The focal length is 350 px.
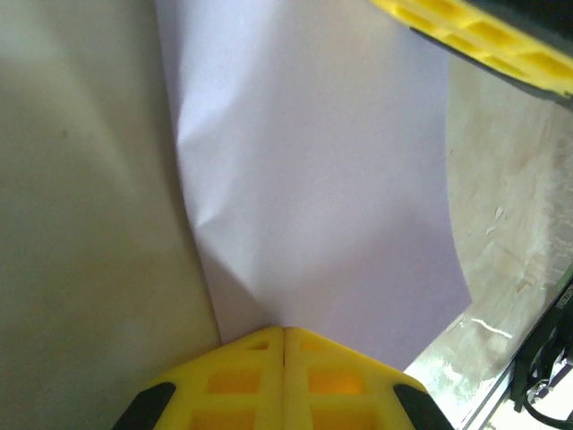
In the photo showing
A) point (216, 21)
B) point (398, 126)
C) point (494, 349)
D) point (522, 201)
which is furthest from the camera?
point (494, 349)

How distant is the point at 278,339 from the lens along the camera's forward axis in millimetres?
84

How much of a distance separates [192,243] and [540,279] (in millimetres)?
293

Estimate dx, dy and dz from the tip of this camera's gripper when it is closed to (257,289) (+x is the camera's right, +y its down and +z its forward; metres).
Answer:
(-0.006, -0.017, -0.008)

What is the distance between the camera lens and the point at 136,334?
6.8 centimetres

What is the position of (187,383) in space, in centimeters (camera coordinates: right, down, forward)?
(-1.7, 3.1, 6.4)

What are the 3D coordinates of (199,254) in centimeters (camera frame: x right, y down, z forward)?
(-1.7, 0.8, 7.3)

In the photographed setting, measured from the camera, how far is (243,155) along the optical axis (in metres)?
0.07

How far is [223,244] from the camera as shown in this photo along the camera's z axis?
76 mm

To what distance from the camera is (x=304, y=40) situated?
76 mm

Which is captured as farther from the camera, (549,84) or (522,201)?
(522,201)

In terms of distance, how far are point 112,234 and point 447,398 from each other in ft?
0.68

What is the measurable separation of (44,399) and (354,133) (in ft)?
0.29

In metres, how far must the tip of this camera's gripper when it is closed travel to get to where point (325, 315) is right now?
0.02

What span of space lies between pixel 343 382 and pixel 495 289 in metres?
0.17

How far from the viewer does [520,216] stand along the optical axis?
0.647 ft

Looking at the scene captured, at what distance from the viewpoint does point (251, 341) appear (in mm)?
82

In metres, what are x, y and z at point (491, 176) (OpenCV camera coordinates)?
(0.096, -0.019, 0.158)

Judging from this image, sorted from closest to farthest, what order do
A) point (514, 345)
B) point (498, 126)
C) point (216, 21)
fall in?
1. point (216, 21)
2. point (498, 126)
3. point (514, 345)

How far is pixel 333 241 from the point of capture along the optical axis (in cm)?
9.8

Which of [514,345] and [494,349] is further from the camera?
[514,345]

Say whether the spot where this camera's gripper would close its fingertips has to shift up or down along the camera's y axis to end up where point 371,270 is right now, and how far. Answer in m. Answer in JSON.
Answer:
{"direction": "up", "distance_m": 0.018}

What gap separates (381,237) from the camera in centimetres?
11.2

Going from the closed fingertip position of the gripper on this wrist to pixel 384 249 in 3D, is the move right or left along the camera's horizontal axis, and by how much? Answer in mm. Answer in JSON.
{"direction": "right", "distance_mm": 33}

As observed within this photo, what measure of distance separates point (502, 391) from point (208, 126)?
327 mm

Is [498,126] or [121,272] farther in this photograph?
[498,126]

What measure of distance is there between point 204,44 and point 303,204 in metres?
0.04
